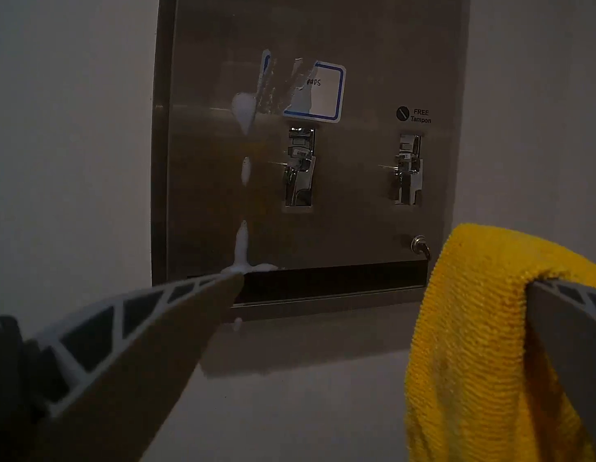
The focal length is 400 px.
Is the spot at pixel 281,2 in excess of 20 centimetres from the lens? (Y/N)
Y
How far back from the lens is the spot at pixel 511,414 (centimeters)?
9.8 centimetres
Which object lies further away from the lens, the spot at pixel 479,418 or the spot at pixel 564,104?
The spot at pixel 564,104
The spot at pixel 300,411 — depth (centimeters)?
54.0 centimetres
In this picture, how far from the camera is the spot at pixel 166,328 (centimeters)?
8.7 centimetres
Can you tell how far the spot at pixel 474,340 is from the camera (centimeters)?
10.3 centimetres
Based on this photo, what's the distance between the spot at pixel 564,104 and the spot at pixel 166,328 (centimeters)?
67.0 centimetres
